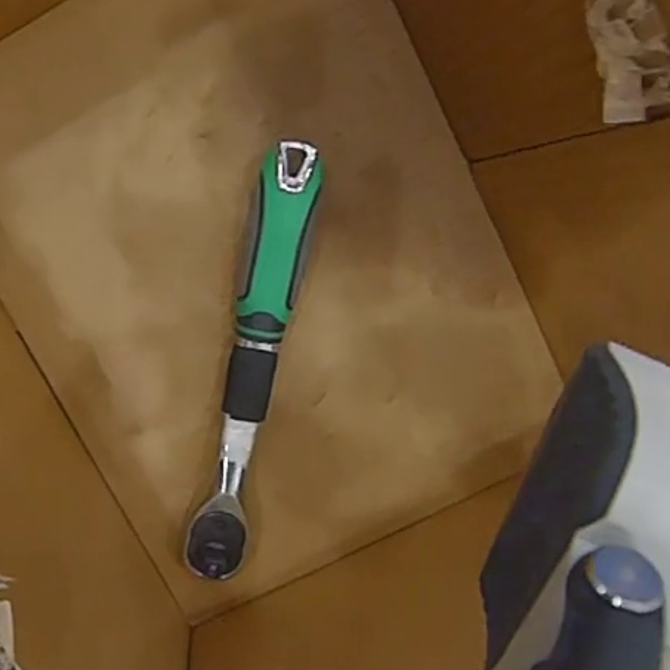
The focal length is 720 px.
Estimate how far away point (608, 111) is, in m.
0.188
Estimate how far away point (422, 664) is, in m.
0.254
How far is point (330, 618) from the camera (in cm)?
30.7
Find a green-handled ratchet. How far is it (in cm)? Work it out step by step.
Location: (286, 195)
Edge pixels: (209, 579), (297, 141)
Apparent span = √((297 - 209)² + (579 - 141)²) = 447 px
Physical span ≈ 19.8 cm
Distance from the camera = focal length · physical span / apparent span = 720 · 19.8 / 447 = 31.9 cm
